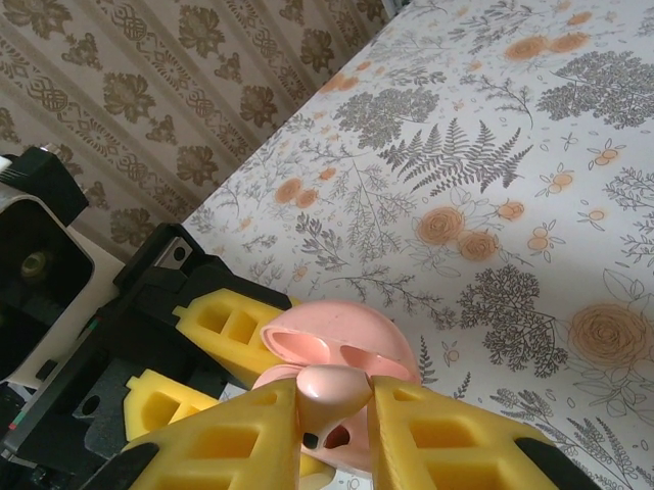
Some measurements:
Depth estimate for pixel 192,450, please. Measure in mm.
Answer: That's 63 mm.
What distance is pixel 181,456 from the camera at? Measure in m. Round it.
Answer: Close to 0.06 m.
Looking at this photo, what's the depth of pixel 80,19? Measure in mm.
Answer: The depth is 497 mm.
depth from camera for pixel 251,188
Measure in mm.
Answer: 545 mm from the camera.
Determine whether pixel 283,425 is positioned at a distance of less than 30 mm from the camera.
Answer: No.
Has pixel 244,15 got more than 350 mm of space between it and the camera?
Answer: Yes.
